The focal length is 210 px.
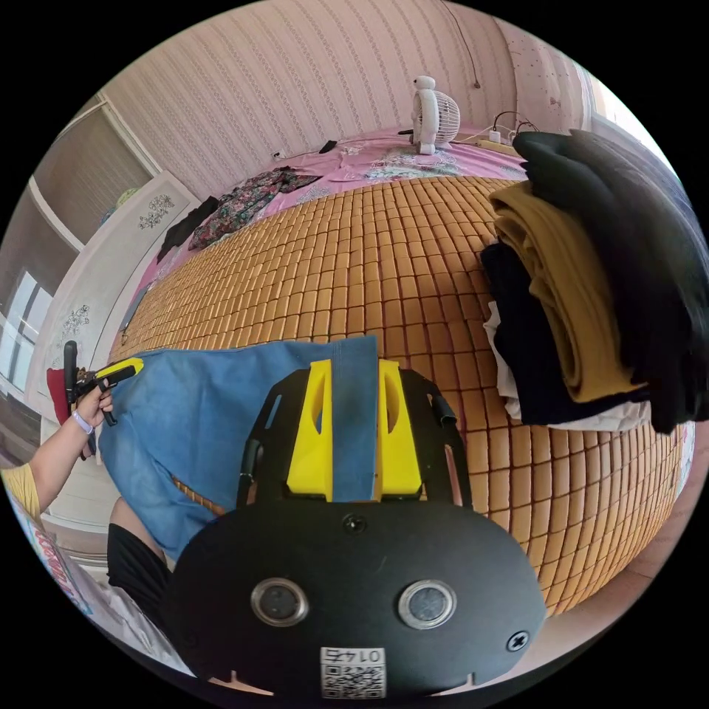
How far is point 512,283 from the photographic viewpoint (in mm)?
160

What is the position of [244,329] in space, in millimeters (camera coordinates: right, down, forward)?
(-185, -53, 321)

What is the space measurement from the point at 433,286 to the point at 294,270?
237 mm

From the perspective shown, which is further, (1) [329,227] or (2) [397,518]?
(1) [329,227]

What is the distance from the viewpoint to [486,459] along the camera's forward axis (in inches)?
6.18

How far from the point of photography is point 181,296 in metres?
0.483

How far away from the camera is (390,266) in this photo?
0.280 metres

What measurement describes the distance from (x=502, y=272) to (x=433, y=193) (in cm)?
30.4

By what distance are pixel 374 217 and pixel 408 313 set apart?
24.8 cm

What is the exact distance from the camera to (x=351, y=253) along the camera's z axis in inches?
12.47

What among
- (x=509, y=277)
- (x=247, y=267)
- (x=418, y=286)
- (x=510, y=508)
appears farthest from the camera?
(x=247, y=267)

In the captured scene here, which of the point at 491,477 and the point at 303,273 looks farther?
the point at 303,273

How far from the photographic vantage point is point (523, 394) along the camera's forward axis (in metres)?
0.123

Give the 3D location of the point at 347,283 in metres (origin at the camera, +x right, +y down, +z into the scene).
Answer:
(-0.009, -0.114, 0.292)

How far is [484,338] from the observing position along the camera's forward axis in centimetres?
20.1

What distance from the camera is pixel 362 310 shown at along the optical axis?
0.263 metres

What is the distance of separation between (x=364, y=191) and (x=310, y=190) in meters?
0.226

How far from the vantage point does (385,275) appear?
0.903 ft

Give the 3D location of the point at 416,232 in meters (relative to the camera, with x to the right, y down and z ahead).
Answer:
(0.105, -0.214, 0.298)

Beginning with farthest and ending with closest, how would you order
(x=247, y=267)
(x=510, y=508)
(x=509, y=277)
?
(x=247, y=267) → (x=509, y=277) → (x=510, y=508)

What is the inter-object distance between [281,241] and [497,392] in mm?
481

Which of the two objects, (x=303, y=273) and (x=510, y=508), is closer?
(x=510, y=508)

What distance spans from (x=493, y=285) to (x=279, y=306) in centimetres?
29.9
